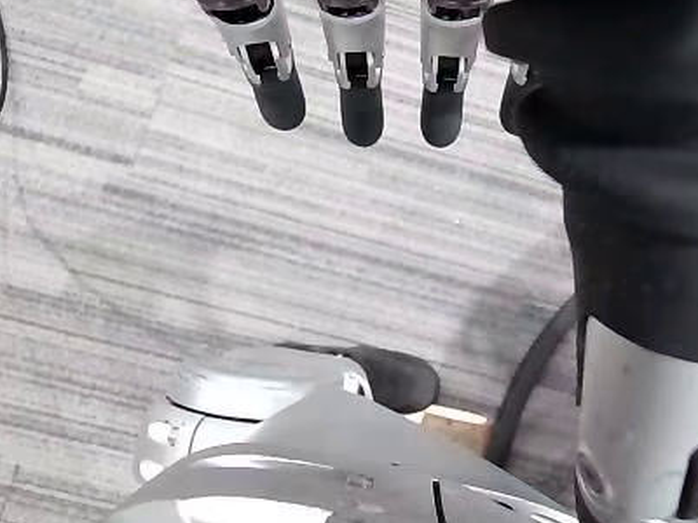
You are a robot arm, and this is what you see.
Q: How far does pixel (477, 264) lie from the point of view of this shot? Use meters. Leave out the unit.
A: 0.595
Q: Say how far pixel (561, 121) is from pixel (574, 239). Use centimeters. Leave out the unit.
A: 1.6
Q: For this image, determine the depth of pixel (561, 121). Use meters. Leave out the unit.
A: 0.058
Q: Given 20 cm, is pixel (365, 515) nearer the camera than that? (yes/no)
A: Yes.
